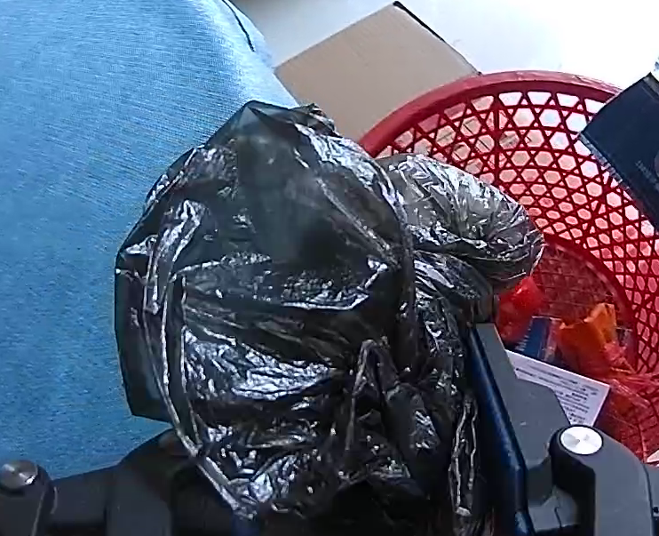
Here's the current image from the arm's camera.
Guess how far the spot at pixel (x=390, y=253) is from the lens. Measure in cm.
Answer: 10.0
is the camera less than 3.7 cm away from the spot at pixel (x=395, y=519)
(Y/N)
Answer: N.
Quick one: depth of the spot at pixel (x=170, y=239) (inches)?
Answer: 3.8
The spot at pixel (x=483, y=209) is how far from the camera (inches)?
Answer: 5.2
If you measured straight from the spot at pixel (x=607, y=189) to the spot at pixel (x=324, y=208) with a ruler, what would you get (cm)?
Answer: 28.7
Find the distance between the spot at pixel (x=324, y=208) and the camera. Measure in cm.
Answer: 10.1
